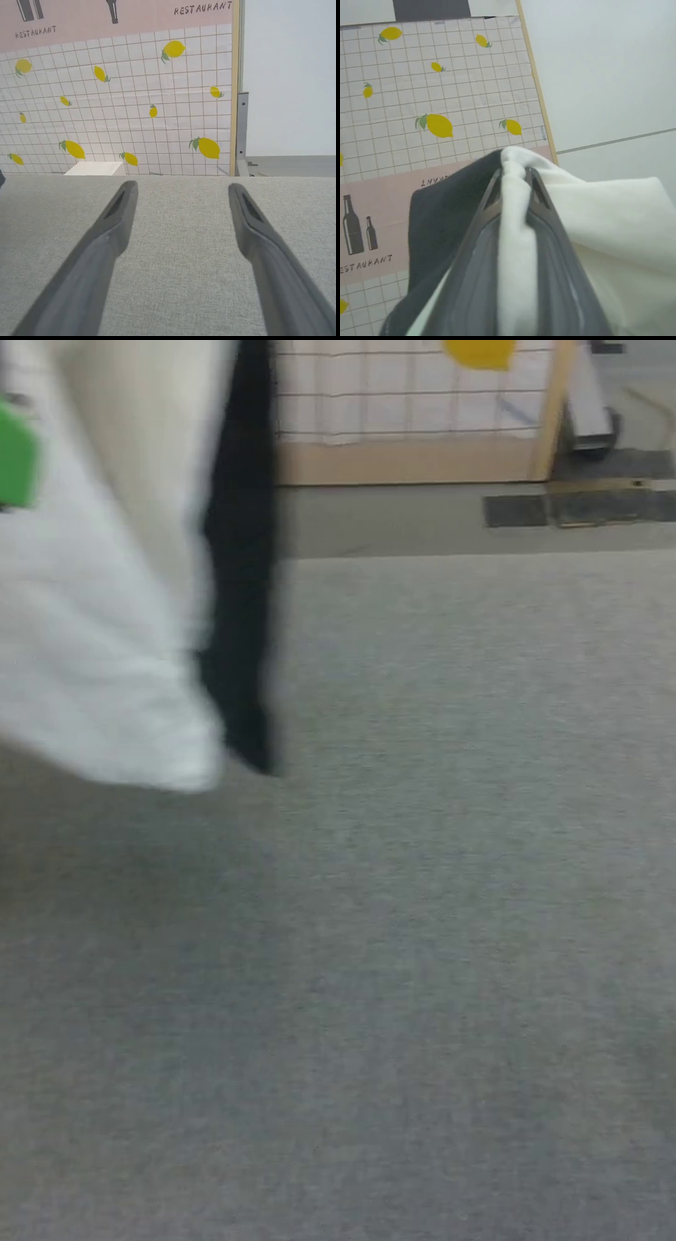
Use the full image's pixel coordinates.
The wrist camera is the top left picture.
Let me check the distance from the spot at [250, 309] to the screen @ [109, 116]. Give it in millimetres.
855 millimetres
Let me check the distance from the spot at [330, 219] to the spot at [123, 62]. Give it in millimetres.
775 millimetres
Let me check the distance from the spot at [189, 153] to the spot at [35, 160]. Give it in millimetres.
753 millimetres
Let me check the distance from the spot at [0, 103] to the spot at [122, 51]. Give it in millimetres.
629 millimetres
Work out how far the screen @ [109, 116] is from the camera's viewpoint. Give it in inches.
36.3 inches
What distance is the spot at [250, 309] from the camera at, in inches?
7.4 inches
